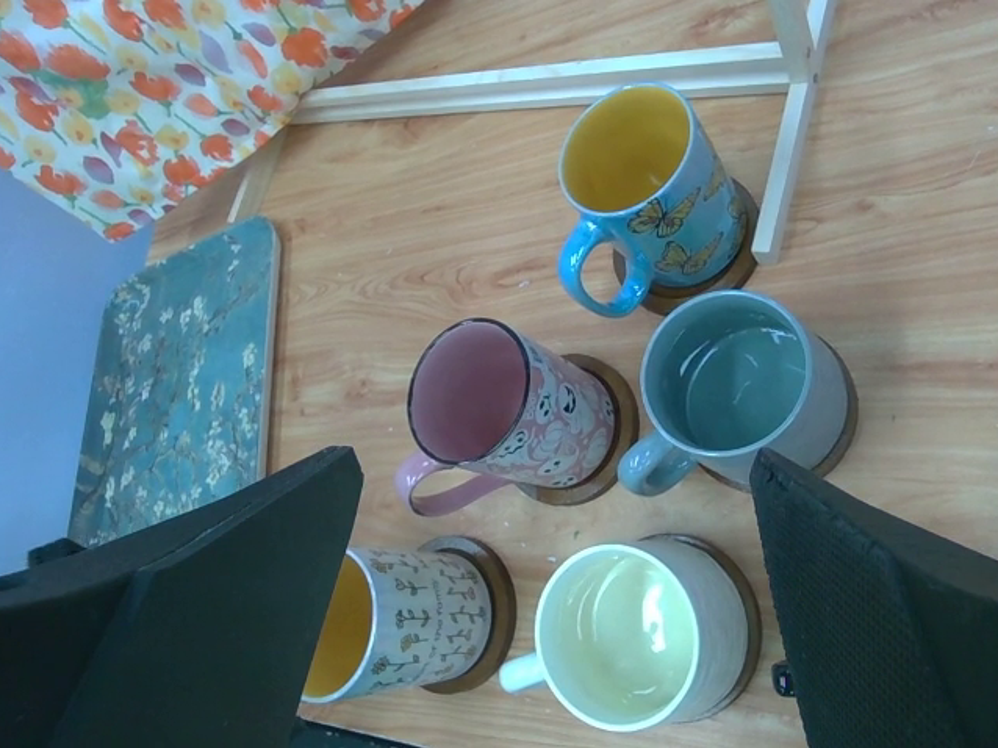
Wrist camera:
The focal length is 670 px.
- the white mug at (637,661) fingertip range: 12.3 in
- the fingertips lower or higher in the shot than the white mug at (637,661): higher
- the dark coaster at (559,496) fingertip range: 13.1 in
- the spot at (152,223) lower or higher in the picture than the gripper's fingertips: higher
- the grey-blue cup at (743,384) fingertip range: 11.8 in
